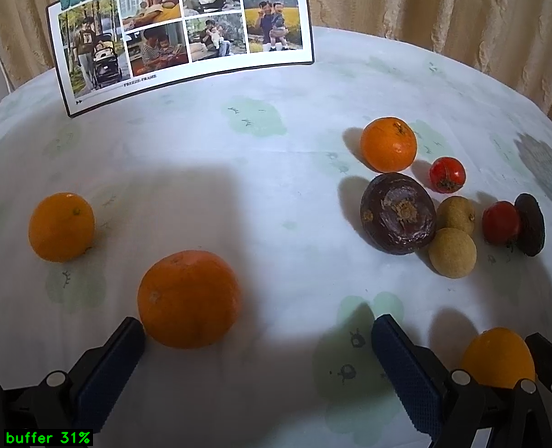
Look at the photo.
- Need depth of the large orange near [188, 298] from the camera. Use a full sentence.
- The distance between the lens and the large orange near [188, 298] is 8.6 cm.
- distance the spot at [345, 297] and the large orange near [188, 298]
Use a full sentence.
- The distance from the spot at [345, 297] to the large orange near [188, 298] is 7.1 cm.
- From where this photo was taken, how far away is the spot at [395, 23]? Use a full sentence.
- Relative to the camera, the spot at [395, 23] sits at a depth of 44.9 cm.
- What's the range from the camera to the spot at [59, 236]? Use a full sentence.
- The estimated depth of the spot at [59, 236] from the camera is 10.7 cm.
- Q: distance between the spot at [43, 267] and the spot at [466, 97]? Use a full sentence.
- The direct distance between the spot at [43, 267] and the spot at [466, 97] works out to 49.1 cm.
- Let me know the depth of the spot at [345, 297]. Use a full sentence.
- In this image, the depth of the spot at [345, 297] is roughly 12.2 cm.
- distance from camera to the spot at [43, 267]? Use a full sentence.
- The distance between the camera and the spot at [43, 267] comes out to 12.0 cm.
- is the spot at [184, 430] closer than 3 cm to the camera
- Nope.
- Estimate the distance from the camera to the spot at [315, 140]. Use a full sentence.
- The z-distance from the camera to the spot at [315, 140] is 19.6 cm.
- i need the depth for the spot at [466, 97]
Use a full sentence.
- The distance between the camera and the spot at [466, 97] comes out to 30.1 cm.
